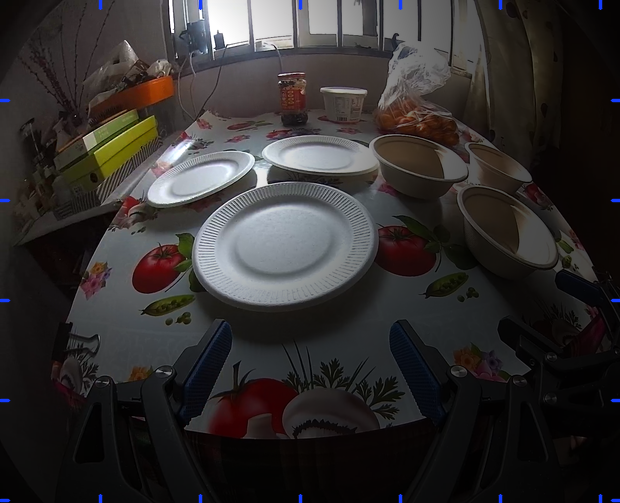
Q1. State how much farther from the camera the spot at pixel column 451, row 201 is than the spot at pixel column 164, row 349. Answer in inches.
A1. 4.7 inches

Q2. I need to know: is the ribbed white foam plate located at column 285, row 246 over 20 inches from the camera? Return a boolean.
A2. false

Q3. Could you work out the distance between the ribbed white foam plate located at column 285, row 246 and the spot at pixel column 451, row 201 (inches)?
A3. 9.0 inches

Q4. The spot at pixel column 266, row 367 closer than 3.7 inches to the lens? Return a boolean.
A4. false

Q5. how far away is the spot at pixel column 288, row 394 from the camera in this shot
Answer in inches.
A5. 5.2 inches

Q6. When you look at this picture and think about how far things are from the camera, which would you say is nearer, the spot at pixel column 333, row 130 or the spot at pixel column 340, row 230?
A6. the spot at pixel column 340, row 230

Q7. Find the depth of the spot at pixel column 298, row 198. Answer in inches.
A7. 10.5 inches

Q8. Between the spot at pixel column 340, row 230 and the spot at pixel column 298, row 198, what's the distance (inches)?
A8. 2.7 inches

